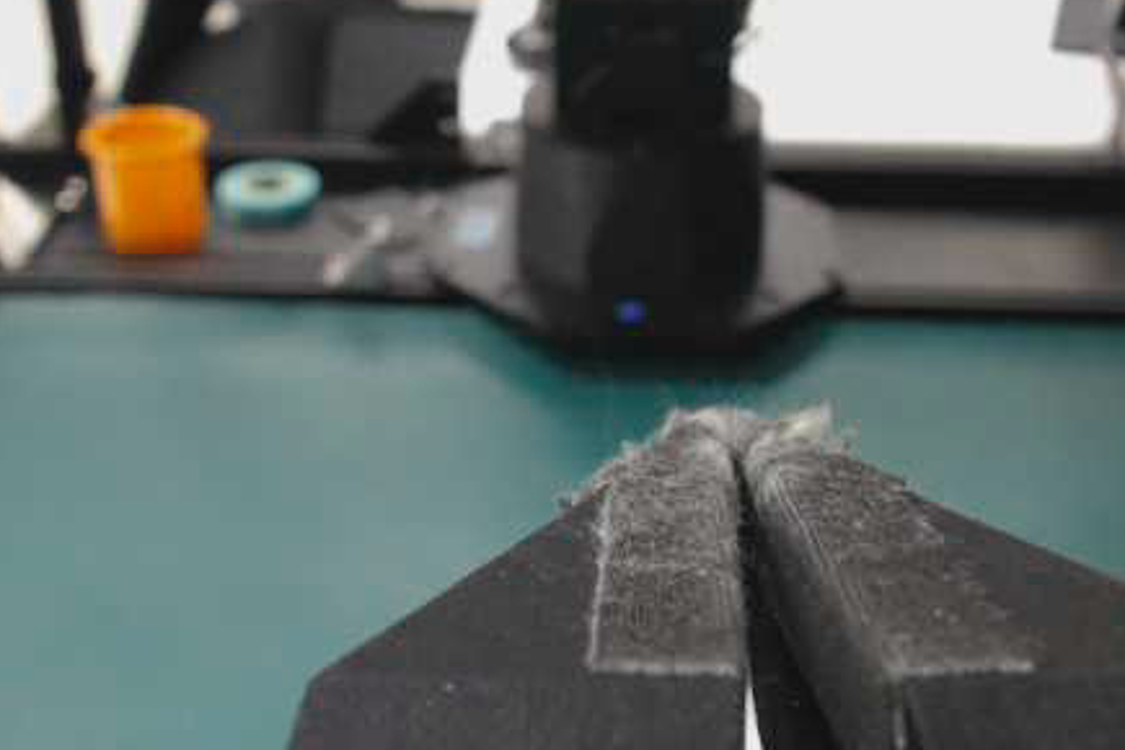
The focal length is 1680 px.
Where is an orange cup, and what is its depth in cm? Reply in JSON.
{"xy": [143, 179], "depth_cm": 80.9}
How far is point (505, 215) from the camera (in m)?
0.831
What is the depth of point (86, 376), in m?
0.748
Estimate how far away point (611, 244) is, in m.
0.742
